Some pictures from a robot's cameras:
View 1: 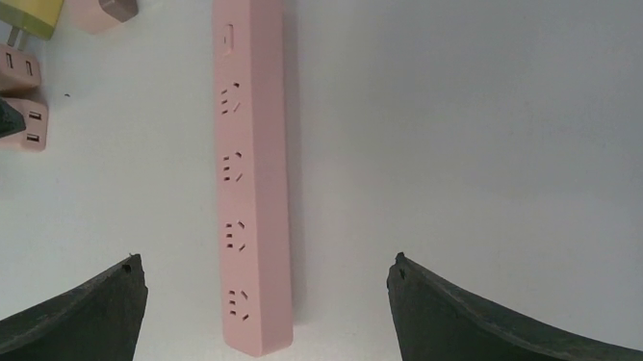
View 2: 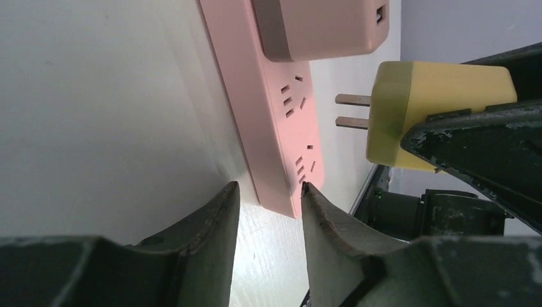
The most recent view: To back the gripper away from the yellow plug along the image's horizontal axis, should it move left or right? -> left
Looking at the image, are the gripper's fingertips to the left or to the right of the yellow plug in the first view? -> right
